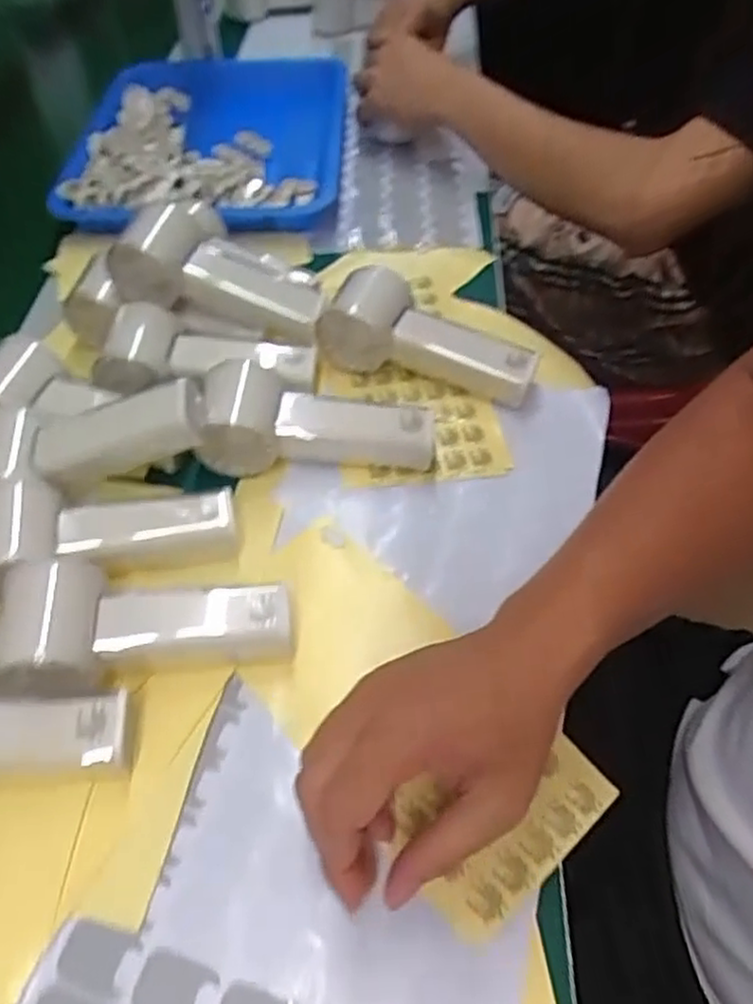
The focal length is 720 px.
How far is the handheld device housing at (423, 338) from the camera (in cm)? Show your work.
Edge pixels: (323, 309), (536, 356)
Physical size ≈ 15.8 cm
Size in the image = √((536 − 323)² + (356 − 309)²) = 218 px
Depth = focal length × physical size / size in the image = 720 × 15.8 / 218 = 52.2 cm
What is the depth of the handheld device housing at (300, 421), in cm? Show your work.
Edge pixels: (197, 418), (431, 418)
Physical size ≈ 15.3 cm
Size in the image = 431 − 197 = 234 px
Depth = focal length × physical size / size in the image = 720 × 15.3 / 234 = 47.1 cm
